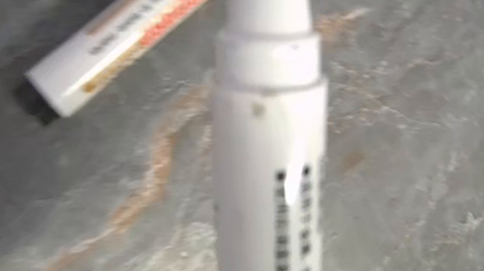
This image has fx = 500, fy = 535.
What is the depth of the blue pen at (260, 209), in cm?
6.2
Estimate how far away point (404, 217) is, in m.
0.22
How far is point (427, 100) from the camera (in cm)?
21.7
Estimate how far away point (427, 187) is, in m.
0.22
